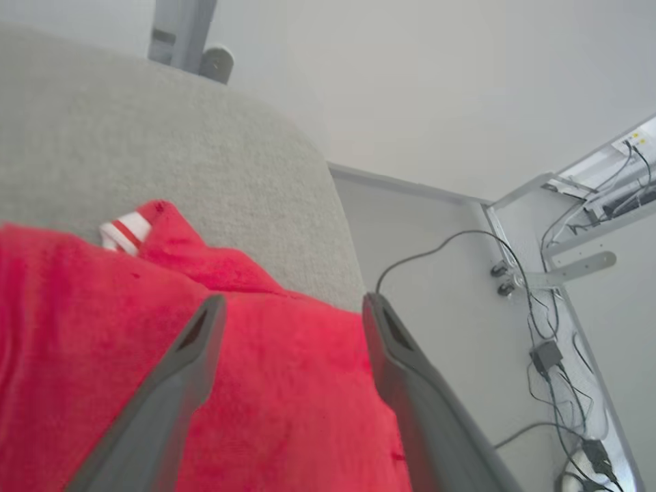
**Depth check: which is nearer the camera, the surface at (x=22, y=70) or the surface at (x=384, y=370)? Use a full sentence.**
Between the surface at (x=22, y=70) and the surface at (x=384, y=370), the one that comes first in depth is the surface at (x=384, y=370).

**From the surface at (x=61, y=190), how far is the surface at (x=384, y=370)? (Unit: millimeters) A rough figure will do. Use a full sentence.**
The distance of the surface at (x=61, y=190) from the surface at (x=384, y=370) is about 185mm.

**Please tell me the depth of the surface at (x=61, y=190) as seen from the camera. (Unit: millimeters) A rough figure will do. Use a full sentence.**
The surface at (x=61, y=190) appears at a camera distance of 163mm.

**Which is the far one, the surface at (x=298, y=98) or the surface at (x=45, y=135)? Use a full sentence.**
Checking the surface at (x=298, y=98) against the surface at (x=45, y=135), the farther from the camera turns out to be the surface at (x=298, y=98).

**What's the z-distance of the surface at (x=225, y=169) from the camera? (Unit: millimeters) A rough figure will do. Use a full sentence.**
The surface at (x=225, y=169) lies at roughly 242mm from the camera.

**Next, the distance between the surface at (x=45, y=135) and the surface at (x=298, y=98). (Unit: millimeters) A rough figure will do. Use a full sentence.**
The direct distance between the surface at (x=45, y=135) and the surface at (x=298, y=98) works out to 474mm.

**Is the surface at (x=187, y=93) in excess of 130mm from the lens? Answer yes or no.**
Yes.

